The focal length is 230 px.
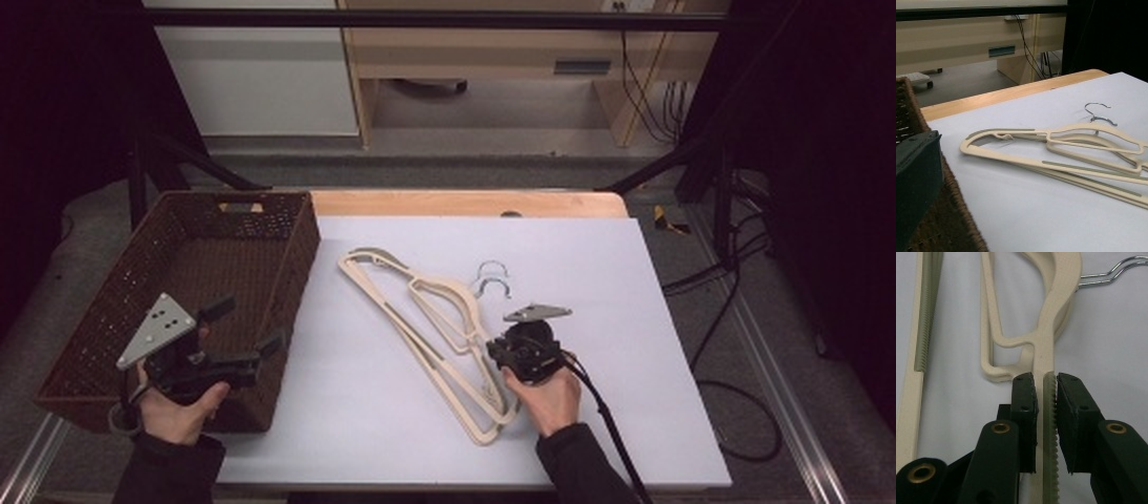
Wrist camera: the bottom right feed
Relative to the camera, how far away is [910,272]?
22.6 cm

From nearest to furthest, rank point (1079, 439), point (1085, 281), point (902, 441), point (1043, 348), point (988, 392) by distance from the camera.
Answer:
point (1079, 439) → point (1043, 348) → point (902, 441) → point (988, 392) → point (1085, 281)

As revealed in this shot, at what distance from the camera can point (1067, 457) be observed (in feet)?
0.255

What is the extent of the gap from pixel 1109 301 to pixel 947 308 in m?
0.133

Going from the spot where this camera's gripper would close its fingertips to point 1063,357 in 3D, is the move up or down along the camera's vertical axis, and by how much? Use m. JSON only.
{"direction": "up", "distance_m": 0.021}

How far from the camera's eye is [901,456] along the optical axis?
12.7 cm

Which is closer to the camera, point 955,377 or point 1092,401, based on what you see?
point 1092,401

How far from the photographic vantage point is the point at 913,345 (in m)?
0.171

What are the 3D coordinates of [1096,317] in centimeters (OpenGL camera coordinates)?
(5.6, 4.5, -17.0)

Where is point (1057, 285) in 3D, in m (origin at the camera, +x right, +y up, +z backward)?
(0.022, 0.058, -0.142)

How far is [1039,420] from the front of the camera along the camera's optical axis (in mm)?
89

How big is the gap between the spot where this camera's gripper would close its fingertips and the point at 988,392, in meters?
0.054

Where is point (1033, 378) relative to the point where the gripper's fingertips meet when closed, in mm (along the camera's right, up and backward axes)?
(-5, 6, 13)

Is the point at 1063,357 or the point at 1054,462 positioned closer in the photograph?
the point at 1054,462

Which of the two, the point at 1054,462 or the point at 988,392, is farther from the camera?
the point at 988,392

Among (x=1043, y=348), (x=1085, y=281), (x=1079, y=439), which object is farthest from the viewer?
(x=1085, y=281)

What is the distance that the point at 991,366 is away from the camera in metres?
0.155

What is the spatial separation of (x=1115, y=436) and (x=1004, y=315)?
5.61 inches

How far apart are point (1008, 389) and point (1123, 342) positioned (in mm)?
86

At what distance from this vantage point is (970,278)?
0.209 m

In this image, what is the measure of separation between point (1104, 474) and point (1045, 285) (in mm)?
160

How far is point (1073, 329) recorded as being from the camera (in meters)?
0.168

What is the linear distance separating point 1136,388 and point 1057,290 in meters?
0.078

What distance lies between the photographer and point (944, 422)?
150 millimetres

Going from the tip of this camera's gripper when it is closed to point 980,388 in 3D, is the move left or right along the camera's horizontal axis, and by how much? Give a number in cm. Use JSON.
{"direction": "left", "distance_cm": 3.9}

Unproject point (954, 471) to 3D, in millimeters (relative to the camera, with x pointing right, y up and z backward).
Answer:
(-18, -25, -61)

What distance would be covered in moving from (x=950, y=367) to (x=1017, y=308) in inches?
2.81
